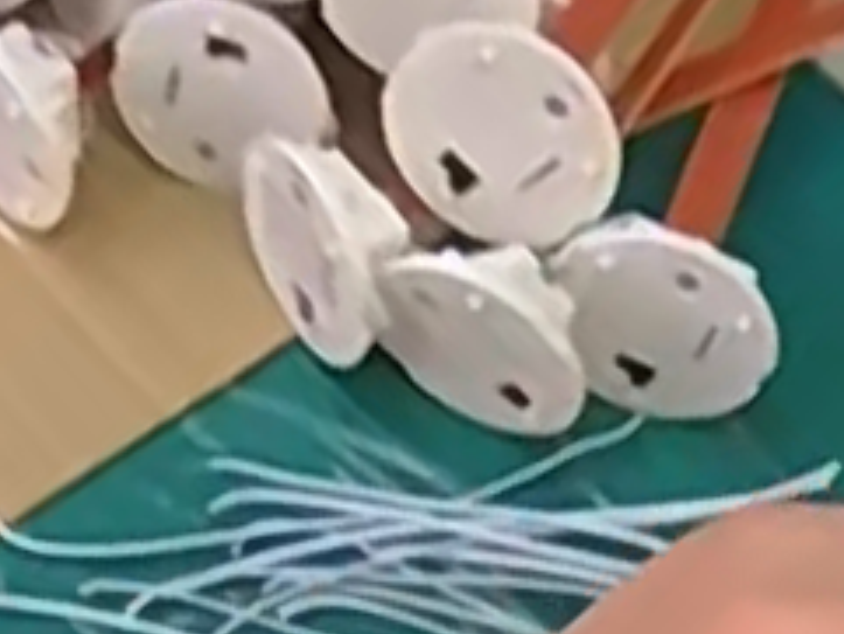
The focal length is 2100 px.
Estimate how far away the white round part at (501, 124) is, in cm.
33.5
